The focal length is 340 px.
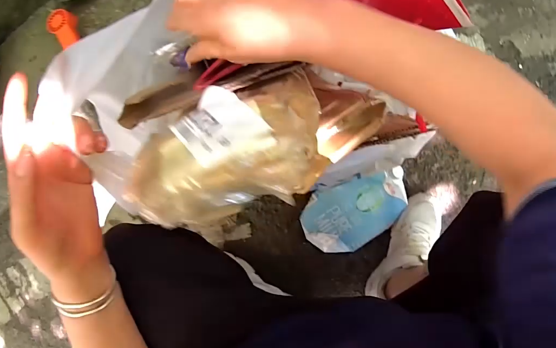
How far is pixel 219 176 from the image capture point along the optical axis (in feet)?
0.514

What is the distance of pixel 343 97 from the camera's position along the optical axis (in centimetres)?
29.6

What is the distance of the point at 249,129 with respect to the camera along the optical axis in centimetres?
16.5

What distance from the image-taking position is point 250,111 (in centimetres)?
17.4

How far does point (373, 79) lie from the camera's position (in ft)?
0.729

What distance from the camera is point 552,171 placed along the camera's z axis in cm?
17.2

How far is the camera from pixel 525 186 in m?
0.177

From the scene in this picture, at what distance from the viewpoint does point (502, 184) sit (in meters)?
0.184

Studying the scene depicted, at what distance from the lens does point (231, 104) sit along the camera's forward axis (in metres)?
0.180
